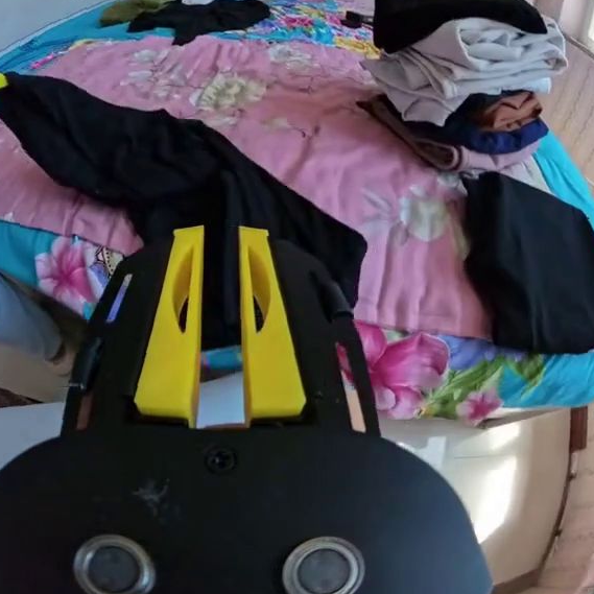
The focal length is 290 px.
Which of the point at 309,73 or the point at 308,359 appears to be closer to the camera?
the point at 308,359

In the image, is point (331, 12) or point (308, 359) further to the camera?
point (331, 12)

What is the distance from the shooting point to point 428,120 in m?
0.424

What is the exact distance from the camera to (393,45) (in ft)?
1.199

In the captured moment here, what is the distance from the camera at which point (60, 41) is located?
660mm

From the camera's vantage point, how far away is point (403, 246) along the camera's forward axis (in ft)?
1.306

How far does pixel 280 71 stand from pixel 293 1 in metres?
1.079

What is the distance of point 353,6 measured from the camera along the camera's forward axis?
3.668 ft

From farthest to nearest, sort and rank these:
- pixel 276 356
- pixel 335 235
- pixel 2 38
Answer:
1. pixel 2 38
2. pixel 335 235
3. pixel 276 356

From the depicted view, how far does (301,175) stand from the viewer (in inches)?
16.31

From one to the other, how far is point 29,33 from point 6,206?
1362 mm

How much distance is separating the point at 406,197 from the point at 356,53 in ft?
2.148

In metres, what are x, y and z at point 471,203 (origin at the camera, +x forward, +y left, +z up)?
(0.409, -0.276, 0.125)

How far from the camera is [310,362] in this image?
0.076 m

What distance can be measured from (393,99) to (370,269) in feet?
1.167

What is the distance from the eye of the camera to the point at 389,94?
18.53 inches

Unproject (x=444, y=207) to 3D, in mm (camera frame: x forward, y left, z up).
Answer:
(438, -242, 128)

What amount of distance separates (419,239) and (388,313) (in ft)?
0.408

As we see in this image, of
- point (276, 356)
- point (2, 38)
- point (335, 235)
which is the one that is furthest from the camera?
point (2, 38)

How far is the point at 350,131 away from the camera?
0.497 metres

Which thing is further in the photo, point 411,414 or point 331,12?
point 331,12

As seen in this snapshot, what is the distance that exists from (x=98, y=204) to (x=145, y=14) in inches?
43.98

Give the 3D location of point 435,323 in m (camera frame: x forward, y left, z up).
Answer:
(0.362, -0.175, -0.038)
